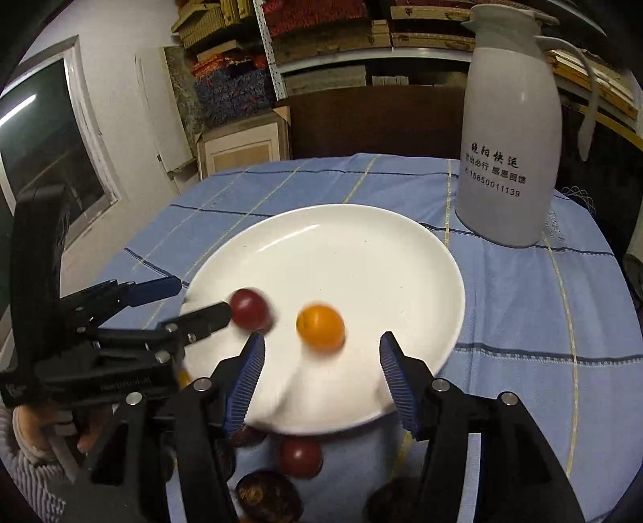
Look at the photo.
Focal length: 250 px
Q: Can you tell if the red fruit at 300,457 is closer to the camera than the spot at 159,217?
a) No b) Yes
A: b) Yes
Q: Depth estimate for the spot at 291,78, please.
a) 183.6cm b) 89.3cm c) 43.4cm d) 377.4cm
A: b) 89.3cm
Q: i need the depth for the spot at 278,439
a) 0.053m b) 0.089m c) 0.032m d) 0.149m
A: d) 0.149m
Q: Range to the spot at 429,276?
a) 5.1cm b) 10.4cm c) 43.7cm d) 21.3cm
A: d) 21.3cm
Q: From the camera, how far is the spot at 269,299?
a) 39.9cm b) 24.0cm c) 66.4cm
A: b) 24.0cm
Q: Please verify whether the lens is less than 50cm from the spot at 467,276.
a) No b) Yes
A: b) Yes
